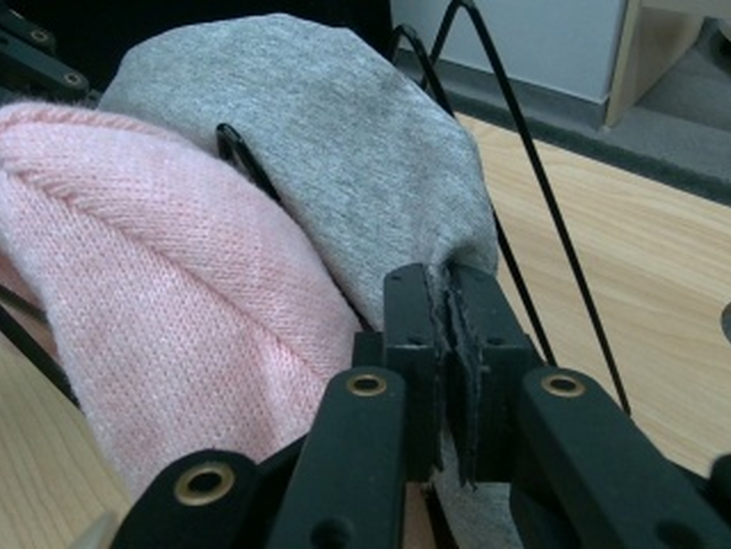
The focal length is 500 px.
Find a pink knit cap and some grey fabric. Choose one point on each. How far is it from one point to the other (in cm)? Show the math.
Pink knit cap: pixel (115, 223), depth ≈ 9.4 cm
Grey fabric: pixel (300, 108), depth ≈ 11.8 cm
Gap across the image ≈ 4.3 cm
Depth gap = 11.8 − 9.4 = 2.4 cm
Distance = √(gap across the image² + depth gap²) = √(4.3² + 2.4²) = 4.9 cm
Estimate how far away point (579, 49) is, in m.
1.283
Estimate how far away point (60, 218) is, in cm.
9.2
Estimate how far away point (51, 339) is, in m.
0.104
